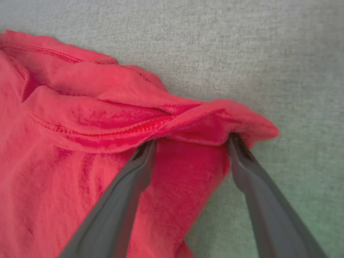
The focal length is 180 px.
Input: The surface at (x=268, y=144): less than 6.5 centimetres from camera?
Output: No.
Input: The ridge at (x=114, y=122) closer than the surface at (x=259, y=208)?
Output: No.
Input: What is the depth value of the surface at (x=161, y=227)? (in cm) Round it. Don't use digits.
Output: Eleven centimetres.
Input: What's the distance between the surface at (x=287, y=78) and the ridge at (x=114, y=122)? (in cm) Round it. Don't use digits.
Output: Eleven centimetres.
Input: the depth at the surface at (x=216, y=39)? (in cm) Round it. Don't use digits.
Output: Eleven centimetres.
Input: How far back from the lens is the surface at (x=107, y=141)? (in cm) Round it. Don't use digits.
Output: Eleven centimetres.
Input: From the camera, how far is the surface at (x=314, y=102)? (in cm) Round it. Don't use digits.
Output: Nine centimetres.
